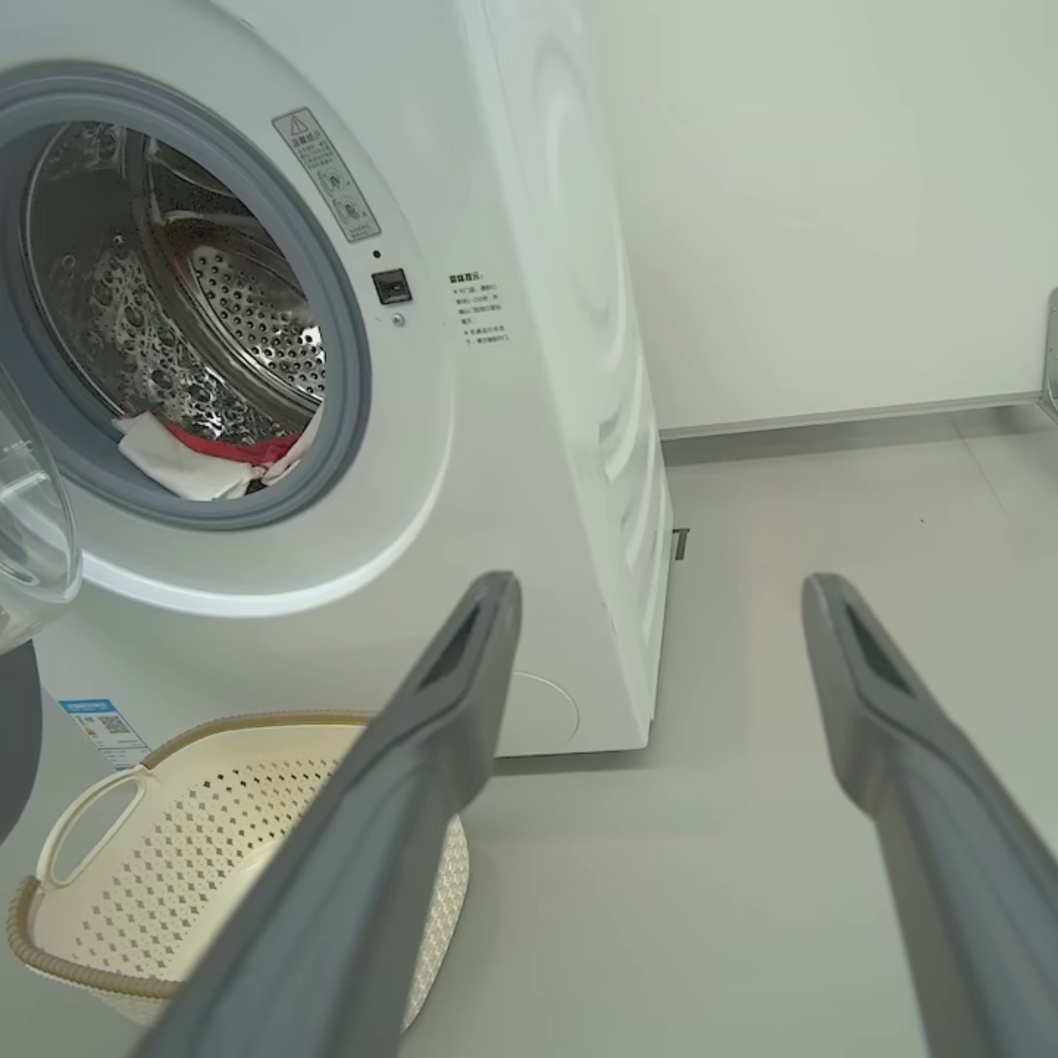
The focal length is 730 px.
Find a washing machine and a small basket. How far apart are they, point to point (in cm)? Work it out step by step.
Washing machine: pixel (369, 313), depth ≈ 44.9 cm
Small basket: pixel (113, 927), depth ≈ 49.5 cm
Gap in the image plane ≈ 46.0 cm
Depth gap = 49.5 − 44.9 = 4.6 cm
Distance = √(gap in the image plane² + depth gap²) = √(46.0² + 4.6²) = 46.2 cm
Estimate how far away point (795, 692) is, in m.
0.68
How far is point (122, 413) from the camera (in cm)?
56.4
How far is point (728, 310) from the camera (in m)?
0.96
